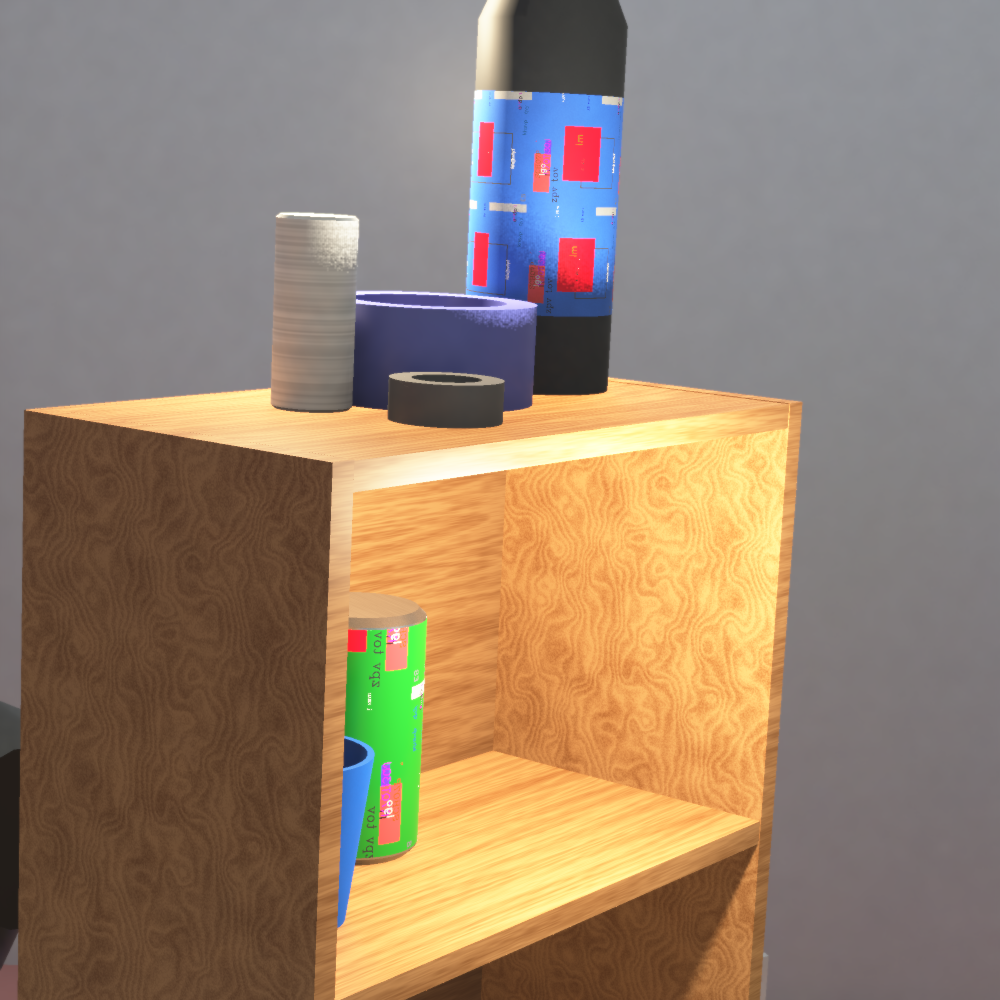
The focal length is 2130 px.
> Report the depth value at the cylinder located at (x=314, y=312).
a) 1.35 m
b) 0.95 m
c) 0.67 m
b)
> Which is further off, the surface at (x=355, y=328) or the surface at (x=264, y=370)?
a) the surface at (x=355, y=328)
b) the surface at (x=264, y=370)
b)
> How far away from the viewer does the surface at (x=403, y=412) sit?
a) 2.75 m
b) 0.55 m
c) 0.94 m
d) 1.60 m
c)
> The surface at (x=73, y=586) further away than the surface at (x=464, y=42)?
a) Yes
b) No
b)
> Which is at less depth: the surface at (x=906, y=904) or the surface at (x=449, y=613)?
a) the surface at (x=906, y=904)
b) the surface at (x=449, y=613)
b)
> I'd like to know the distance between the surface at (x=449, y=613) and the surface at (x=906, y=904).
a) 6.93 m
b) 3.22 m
b)
